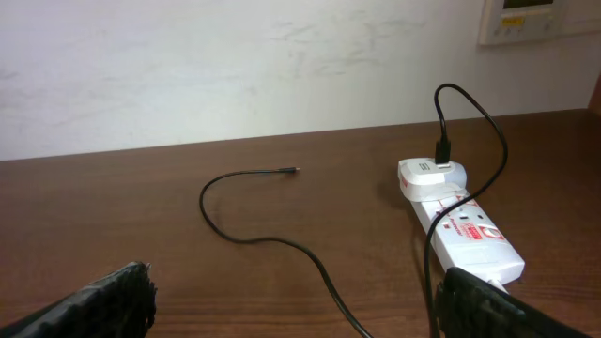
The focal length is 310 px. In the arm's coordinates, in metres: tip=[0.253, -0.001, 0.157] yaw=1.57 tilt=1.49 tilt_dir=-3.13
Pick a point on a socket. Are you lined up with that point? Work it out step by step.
Socket: at (466, 230)
Spot straight below the gripper: below the picture
Error right in the picture ≈ 0.153 m
Error up in the picture ≈ 0.171 m
Picture right, in the arm's axes = (cos(yaw), sin(yaw)) = (cos(1.57), sin(1.57)) = (0.001, 1.000)
Picture up, in the arm's axes = (-sin(yaw), cos(yaw)) = (-1.000, 0.001)
Move = error right × picture right + error up × picture up = 0.153 × (0.001, 1.000) + 0.171 × (-1.000, 0.001) = (-0.171, 0.153) m
New position = tip + move = (0.253, -0.001) + (-0.171, 0.153) = (0.082, 0.152) m
Distance to move = √((-0.171)² + 0.153²) = 0.229 m
Lined up (within 0.02 m)? 0.229 ≥ 0.02, so no
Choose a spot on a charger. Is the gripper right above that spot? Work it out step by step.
Charger: at (432, 176)
Spot straight below the gripper: below the picture
Error right in the picture ≈ 0.138 m
Error up in the picture ≈ 0.231 m
Picture right, in the arm's axes = (cos(yaw), sin(yaw)) = (cos(1.57), sin(1.57)) = (0.001, 1.000)
Picture up, in the arm's axes = (-sin(yaw), cos(yaw)) = (-1.000, 0.001)
Move = error right × picture right + error up × picture up = 0.138 × (0.001, 1.000) + 0.231 × (-1.000, 0.001) = (-0.231, 0.138) m
New position = tip + move = (0.253, -0.001) + (-0.231, 0.138) = (0.022, 0.137) m
Distance to move = √((-0.231)² + 0.138²) = 0.269 m
Lined up (within 0.02 m)? 0.269 ≥ 0.02, so no
